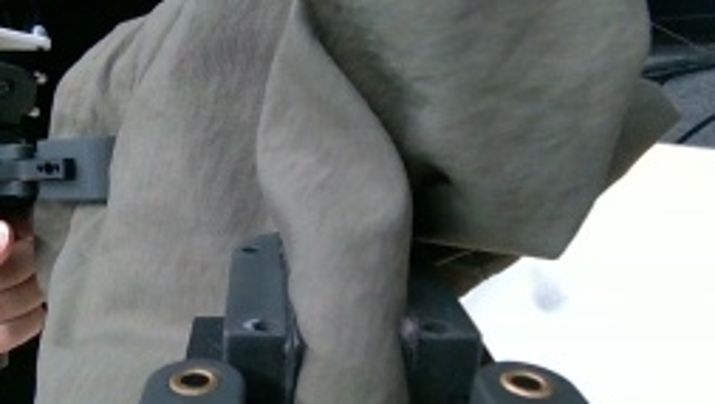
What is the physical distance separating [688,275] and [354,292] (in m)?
0.372

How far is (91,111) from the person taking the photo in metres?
0.232

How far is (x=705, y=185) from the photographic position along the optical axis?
44.0cm

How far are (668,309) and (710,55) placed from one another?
127.8 centimetres

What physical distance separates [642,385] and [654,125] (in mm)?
298

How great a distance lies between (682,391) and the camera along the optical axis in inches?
13.50

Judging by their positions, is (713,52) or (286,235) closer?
(286,235)

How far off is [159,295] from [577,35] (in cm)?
9.8

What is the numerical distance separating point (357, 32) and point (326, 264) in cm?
3.5

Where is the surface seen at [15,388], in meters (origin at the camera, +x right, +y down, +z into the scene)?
(-0.625, 0.341, 1.026)

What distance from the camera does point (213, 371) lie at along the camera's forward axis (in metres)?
0.069

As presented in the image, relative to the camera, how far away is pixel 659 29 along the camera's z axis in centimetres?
146.2

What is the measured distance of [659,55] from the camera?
59.95 inches

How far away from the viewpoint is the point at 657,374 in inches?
14.00

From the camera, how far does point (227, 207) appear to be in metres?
0.129

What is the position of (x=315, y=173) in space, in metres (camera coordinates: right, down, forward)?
(-0.006, -0.004, 0.086)

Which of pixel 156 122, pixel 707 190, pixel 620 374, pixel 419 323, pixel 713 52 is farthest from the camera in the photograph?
pixel 713 52

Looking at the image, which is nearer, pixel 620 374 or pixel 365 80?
pixel 365 80

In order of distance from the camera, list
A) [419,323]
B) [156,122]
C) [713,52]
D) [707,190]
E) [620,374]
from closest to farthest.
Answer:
1. [419,323]
2. [156,122]
3. [620,374]
4. [707,190]
5. [713,52]

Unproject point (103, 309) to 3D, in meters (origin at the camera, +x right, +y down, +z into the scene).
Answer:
(-0.066, 0.028, 0.150)

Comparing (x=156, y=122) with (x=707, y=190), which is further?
(x=707, y=190)

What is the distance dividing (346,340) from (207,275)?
0.063 metres

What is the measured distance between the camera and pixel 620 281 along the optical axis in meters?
0.413
